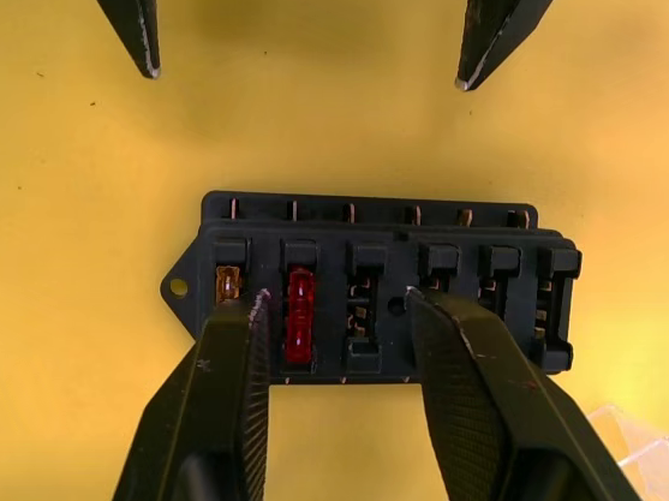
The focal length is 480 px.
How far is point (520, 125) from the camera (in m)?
0.131
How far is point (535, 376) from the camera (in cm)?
6.4
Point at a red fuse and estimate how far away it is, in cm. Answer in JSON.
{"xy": [300, 278], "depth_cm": 10.0}
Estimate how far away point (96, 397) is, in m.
0.120
